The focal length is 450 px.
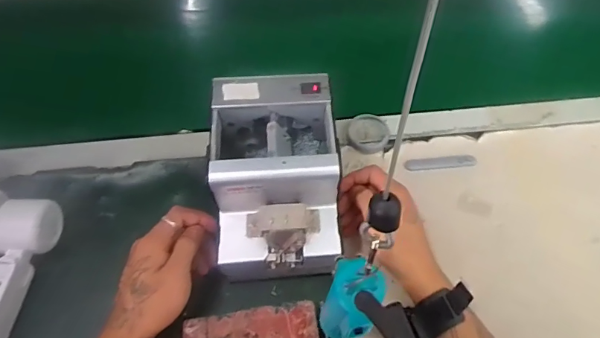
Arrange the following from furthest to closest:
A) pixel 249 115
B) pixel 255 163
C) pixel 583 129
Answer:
1. pixel 583 129
2. pixel 249 115
3. pixel 255 163

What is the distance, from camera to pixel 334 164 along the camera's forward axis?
0.43 m

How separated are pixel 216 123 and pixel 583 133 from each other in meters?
0.50

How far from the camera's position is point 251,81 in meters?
0.47

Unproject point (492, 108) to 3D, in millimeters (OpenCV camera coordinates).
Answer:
(281, -89, 622)

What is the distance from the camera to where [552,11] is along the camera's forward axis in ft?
4.32

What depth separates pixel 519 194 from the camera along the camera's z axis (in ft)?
1.80

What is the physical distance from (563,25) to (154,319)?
56.01 inches

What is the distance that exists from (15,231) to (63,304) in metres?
0.10

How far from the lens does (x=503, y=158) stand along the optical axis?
0.57m

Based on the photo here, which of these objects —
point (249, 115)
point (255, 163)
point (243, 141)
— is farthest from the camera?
point (243, 141)

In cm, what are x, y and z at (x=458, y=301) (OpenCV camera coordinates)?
(15.8, 13.0, 44.0)

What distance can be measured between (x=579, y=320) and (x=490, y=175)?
0.622 feet

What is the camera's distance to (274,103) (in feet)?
1.52

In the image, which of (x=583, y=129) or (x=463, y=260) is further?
(x=583, y=129)

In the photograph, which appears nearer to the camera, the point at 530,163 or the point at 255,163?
the point at 255,163

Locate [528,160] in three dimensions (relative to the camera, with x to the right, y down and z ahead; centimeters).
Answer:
(30.1, -1.2, 56.4)

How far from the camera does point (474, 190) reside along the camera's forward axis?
22.15 inches

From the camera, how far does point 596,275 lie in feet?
1.66

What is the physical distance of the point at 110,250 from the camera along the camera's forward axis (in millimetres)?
576

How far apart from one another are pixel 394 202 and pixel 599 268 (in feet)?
1.52

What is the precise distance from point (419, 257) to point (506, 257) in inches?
5.27
